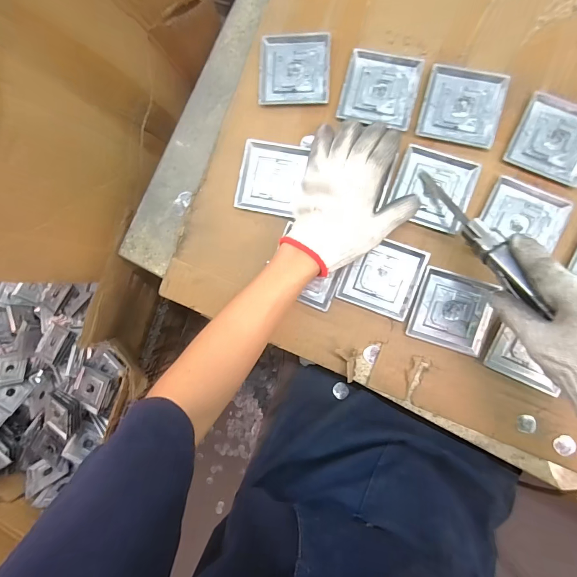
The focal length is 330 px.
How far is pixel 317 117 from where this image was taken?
0.423 m

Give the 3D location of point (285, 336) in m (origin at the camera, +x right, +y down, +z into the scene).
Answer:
(-0.004, 0.062, 0.430)

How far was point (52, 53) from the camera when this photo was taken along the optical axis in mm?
370

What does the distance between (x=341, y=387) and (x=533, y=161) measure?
0.379 m

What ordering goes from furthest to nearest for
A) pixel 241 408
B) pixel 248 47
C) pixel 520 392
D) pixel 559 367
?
1. pixel 241 408
2. pixel 248 47
3. pixel 520 392
4. pixel 559 367

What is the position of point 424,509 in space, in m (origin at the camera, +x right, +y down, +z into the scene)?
(0.172, 0.279, 0.412)

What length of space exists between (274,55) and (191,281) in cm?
31.8

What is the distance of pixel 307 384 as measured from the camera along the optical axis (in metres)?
0.485

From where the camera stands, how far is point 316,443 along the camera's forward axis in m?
0.435

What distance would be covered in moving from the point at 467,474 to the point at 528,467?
0.225 feet

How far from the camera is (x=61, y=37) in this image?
375 mm

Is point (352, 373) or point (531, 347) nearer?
point (531, 347)

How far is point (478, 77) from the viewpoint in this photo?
15.91 inches

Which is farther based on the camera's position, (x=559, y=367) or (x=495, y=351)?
(x=495, y=351)

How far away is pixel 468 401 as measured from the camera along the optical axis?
40.4cm

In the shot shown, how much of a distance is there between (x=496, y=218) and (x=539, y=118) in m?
0.129

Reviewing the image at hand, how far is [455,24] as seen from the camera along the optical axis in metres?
0.409

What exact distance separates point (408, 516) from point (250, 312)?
32.6 cm

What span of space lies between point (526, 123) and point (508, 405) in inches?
13.47

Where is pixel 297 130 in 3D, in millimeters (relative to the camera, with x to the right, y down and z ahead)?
(12, -206, 427)

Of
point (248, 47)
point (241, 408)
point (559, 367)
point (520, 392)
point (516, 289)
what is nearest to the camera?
point (559, 367)

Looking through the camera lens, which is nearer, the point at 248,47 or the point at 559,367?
the point at 559,367

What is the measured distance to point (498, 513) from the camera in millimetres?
424
